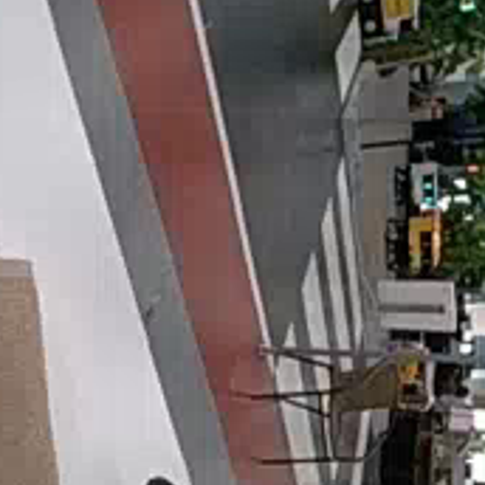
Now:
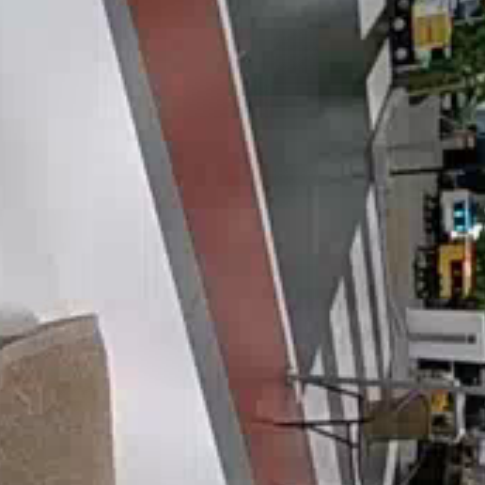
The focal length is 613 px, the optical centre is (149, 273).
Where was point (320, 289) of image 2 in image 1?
[291, 263]
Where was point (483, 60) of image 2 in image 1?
[450, 32]
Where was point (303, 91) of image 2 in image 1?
[271, 64]
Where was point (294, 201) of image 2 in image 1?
[264, 175]
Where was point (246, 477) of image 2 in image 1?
[220, 450]
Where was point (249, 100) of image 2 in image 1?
[217, 72]
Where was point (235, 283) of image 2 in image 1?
[205, 257]
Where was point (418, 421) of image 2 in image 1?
[389, 390]
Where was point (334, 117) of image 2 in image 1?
[302, 91]
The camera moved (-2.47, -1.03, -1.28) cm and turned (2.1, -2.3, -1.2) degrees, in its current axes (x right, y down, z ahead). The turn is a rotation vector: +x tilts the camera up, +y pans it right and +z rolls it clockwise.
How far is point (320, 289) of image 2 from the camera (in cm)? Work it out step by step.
Match in image 1: (291, 263)
Lens distortion: small
Without the rotation = (291, 263) rotated by (-2.1, 2.3, 1.2) degrees = (317, 289)
Parallax in x = 317 − 320 = -3 px, too small to triangulate
Estimated depth ≈ 448.6 cm
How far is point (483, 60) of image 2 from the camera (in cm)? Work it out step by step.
Match in image 1: (450, 32)
Lens distortion: small
Without the rotation = (450, 32) rotated by (-2.1, 2.3, 1.2) degrees = (482, 59)
Parallax in x = 482 − 483 = -1 px, too small to triangulate
Estimated depth ≈ 805.9 cm
